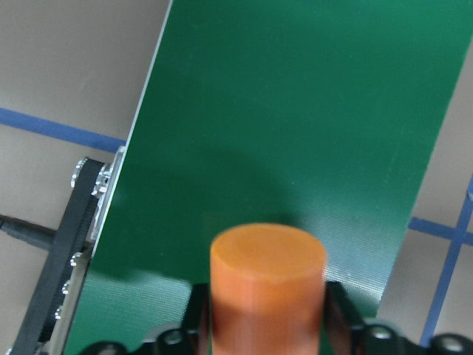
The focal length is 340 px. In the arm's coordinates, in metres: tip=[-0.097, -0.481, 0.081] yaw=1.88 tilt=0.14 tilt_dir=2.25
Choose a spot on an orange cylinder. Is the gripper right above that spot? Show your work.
Orange cylinder: pixel (268, 286)
Going straight down, the gripper lands at: (265, 301)
Gap right in the image ≈ -0.004 m
Gap up in the image ≈ 0.019 m
Image right, in the arm's axes = (cos(yaw), sin(yaw)) = (cos(1.88), sin(1.88)) = (-0.304, 0.953)
Image up, in the arm's axes = (-sin(yaw), cos(yaw)) = (-0.953, -0.304)
Move = gap right × image right + gap up × image up = -0.004 × (-0.304, 0.953) + 0.019 × (-0.953, -0.304) = (-0.017, -0.010) m
Target = tip + move = (-0.097, -0.481) + (-0.017, -0.010) = (-0.114, -0.491) m
Distance to move = √((-0.017)² + (-0.010)²) = 0.01972 m
Lined up (within 0.02 m)? 0.01972 < 0.02, so yes
